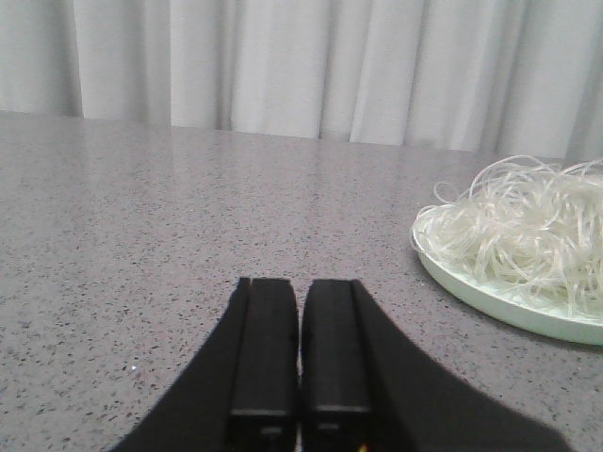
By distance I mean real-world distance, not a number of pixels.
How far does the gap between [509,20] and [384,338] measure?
27.11 inches

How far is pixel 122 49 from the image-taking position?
707mm

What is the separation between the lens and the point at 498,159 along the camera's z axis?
66.9 cm

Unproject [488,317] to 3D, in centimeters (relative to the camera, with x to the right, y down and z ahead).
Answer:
(11.4, 6.9, 28.6)

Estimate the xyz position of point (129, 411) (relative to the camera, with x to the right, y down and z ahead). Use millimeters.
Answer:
(-75, 89, 201)

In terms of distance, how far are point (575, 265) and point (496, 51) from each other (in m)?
0.458

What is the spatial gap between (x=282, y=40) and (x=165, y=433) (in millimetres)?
662

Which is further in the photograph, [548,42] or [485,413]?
[548,42]

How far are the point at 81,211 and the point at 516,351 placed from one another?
349 mm

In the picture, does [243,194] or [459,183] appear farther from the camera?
[459,183]

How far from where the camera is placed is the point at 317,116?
708 millimetres

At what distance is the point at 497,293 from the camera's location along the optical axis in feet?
0.946

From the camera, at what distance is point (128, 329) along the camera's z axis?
0.833 feet

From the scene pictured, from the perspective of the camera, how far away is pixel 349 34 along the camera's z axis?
67.5 cm

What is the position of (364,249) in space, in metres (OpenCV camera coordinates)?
(0.049, 0.035, 0.364)

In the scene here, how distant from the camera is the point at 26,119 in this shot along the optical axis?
698 mm

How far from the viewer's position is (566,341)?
10.57 inches

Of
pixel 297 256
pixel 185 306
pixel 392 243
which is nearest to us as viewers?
pixel 185 306

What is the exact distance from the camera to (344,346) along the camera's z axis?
0.297ft

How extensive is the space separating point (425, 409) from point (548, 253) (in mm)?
262

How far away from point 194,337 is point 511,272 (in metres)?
0.197

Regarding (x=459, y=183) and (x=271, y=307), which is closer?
(x=271, y=307)

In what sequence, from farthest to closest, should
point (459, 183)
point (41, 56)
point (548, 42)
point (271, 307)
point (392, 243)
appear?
point (41, 56)
point (548, 42)
point (459, 183)
point (392, 243)
point (271, 307)
